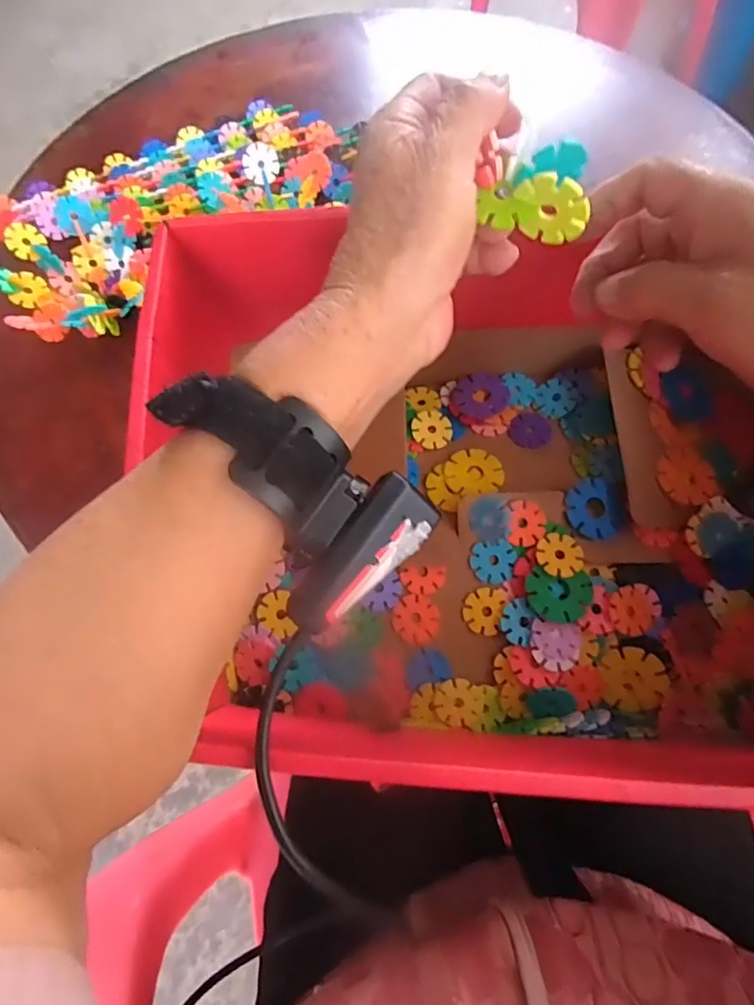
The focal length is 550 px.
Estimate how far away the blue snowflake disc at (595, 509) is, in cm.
39.5
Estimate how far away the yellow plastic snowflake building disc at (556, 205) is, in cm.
22.3
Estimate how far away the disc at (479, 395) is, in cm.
43.8
